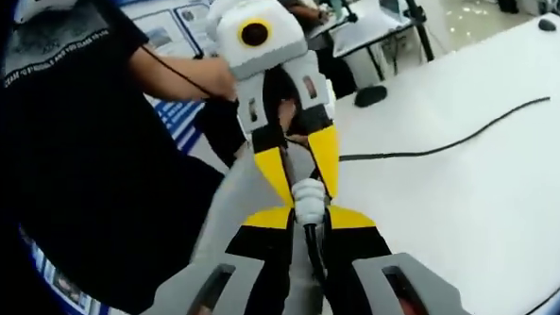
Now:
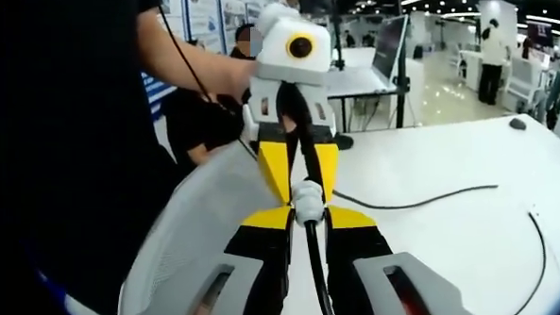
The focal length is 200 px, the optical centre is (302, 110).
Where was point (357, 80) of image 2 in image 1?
[371, 26]
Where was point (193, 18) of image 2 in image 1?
[196, 34]
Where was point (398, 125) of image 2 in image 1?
[429, 59]
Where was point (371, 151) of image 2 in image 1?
[407, 94]
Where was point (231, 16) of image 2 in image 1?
hidden
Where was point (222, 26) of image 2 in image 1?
hidden
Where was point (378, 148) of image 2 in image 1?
[413, 89]
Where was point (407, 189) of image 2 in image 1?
[454, 124]
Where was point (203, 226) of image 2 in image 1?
hidden
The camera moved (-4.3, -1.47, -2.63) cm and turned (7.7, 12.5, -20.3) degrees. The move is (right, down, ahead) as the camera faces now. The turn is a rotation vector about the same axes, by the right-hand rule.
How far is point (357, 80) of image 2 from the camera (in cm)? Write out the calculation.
Match in image 1: (371, 26)
Lens distortion: too large to triangulate
Estimated depth ≈ 73.8 cm
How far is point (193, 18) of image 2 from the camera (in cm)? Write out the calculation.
Match in image 1: (196, 34)
Lens distortion: too large to triangulate
Estimated depth ≈ 168.3 cm
